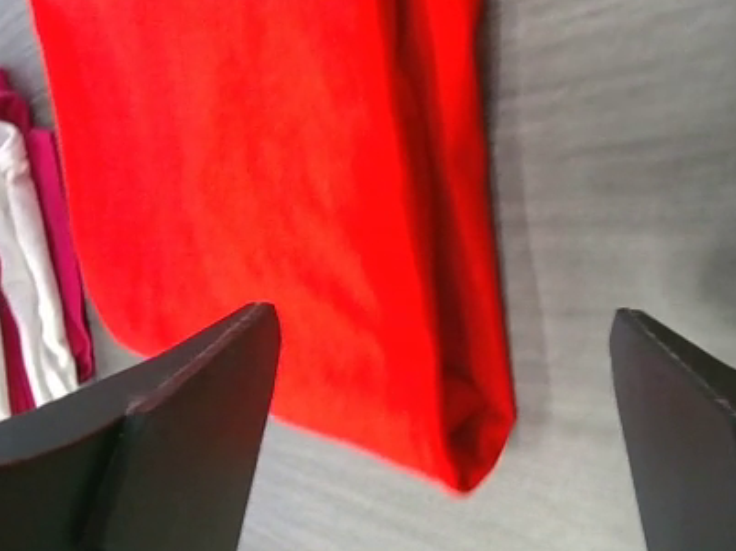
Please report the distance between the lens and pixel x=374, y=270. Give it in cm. 19.2 cm
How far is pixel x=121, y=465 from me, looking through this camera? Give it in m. 0.087 m
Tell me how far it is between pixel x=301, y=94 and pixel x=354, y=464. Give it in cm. 14.9 cm
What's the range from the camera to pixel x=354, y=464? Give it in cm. 28.0 cm
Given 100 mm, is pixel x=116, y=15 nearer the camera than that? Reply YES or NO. NO
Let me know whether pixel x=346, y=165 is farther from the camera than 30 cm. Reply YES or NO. NO
